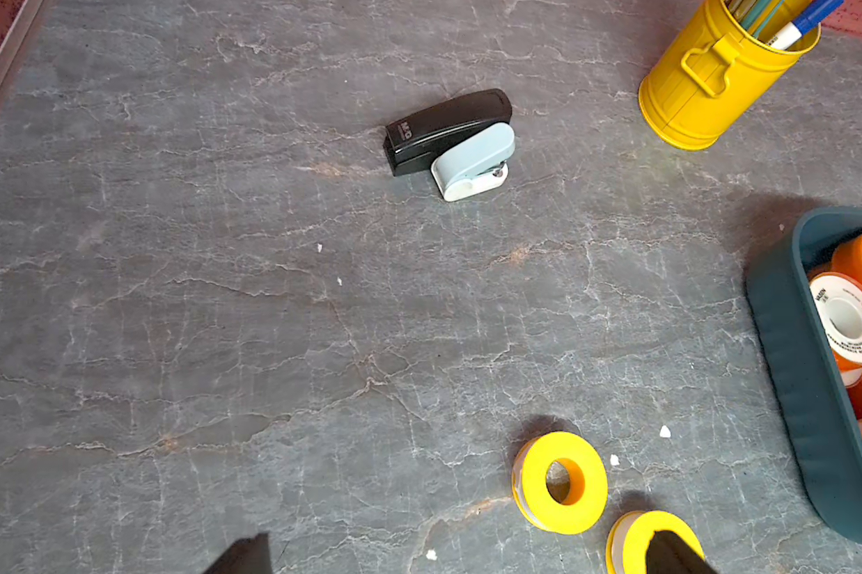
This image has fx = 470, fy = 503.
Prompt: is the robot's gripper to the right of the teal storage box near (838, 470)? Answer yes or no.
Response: No.

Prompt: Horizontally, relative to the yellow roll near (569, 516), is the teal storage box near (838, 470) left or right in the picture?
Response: Right.

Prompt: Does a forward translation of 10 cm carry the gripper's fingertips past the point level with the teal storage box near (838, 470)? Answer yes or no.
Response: No.

